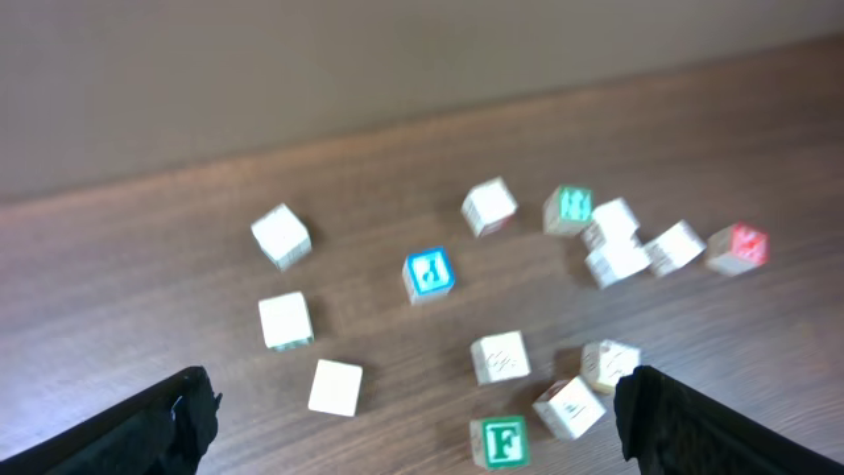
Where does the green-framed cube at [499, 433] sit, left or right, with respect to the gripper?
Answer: Going by the photo, right.
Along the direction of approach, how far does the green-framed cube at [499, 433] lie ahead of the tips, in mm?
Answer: About 126 millimetres.
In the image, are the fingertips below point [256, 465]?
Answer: No.
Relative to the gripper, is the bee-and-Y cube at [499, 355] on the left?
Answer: no
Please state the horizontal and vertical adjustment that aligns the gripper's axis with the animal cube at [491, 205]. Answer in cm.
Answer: To center the animal cube at [491, 205] on the tool axis, the gripper moves 5.5 centimetres right and 5.7 centimetres down.
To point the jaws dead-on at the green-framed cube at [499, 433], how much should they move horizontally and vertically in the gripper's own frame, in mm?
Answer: Shift 50 millimetres right and 168 millimetres down.
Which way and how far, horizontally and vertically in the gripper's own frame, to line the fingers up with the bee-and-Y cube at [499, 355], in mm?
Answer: The gripper should go 54 millimetres right and 135 millimetres down.
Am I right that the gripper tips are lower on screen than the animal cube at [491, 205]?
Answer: Yes.
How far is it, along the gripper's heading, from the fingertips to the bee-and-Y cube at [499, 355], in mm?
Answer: Around 165 millimetres to go.
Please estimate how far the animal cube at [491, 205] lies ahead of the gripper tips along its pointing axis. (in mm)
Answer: That'd be 256 millimetres.
